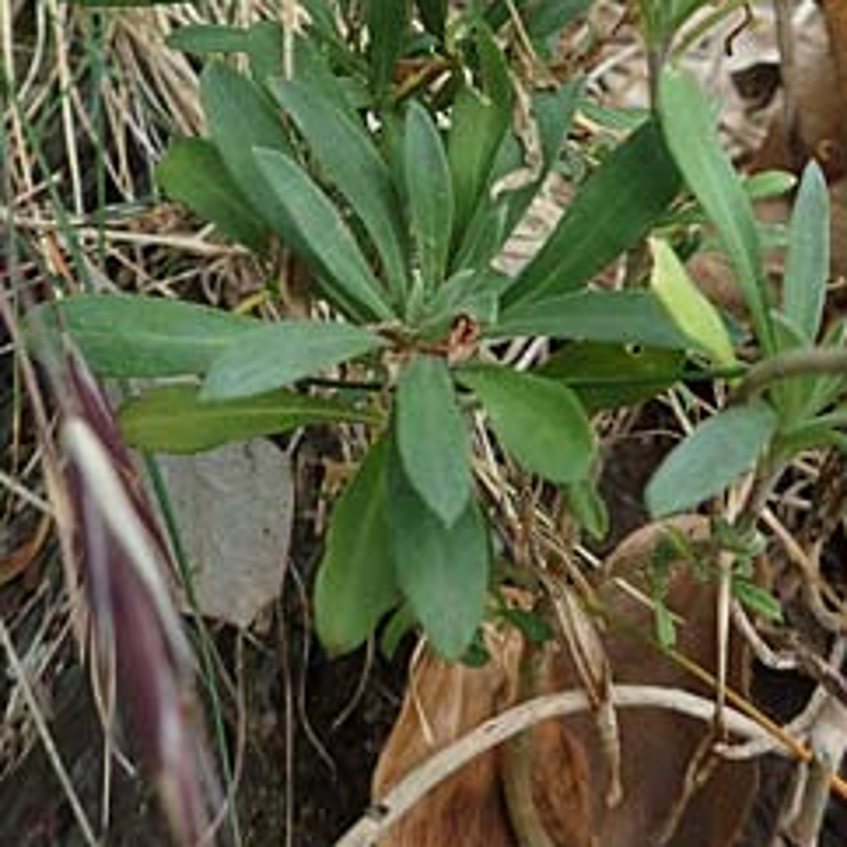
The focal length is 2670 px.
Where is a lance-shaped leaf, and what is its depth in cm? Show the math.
Position in the image: (719, 190)
Opposite edges: (670, 71), (775, 348)
Size in pixels = √((775 - 670)² + (348 - 71)²) = 296 px
Actual size ≈ 3.7 cm
Distance = focal length × actual size / size in pixels = 2670 × 3.7 / 296 = 33.4 cm
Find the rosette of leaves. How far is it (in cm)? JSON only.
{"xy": [393, 292], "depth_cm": 35.8}
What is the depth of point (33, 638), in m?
0.424
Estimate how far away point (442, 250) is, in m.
0.357
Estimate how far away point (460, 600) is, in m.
0.329
